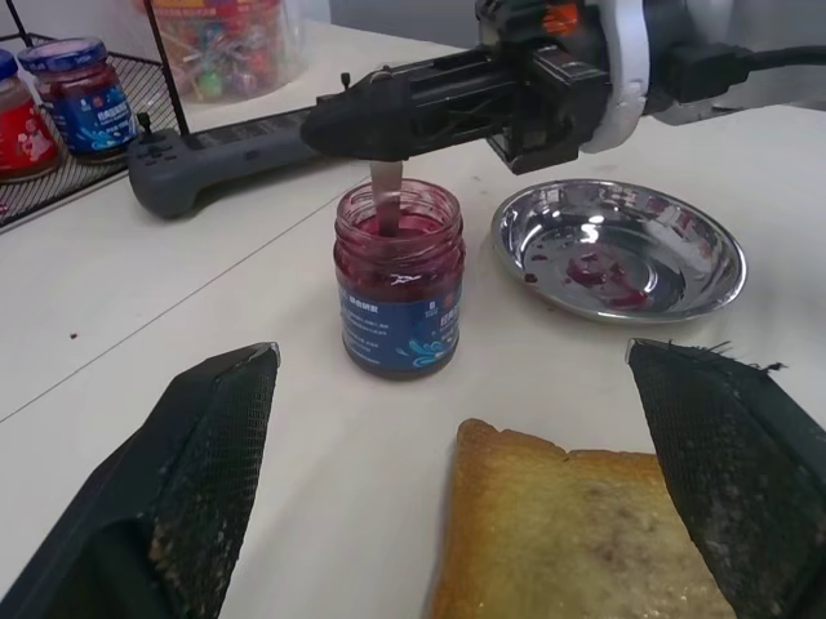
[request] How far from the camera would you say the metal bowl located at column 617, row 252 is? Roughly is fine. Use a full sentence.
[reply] The metal bowl located at column 617, row 252 is at a depth of 32 cm.
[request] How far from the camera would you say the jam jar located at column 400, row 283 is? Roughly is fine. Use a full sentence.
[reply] The jam jar located at column 400, row 283 is at a depth of 21 cm.
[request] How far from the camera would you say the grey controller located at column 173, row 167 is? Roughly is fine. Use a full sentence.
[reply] The grey controller located at column 173, row 167 is at a depth of 35 cm.
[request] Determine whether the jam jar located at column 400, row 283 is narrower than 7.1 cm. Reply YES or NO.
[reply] YES.
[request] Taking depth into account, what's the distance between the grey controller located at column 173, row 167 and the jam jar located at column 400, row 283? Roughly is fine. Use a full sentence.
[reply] The vector from the grey controller located at column 173, row 167 to the jam jar located at column 400, row 283 has a length of 23 cm.
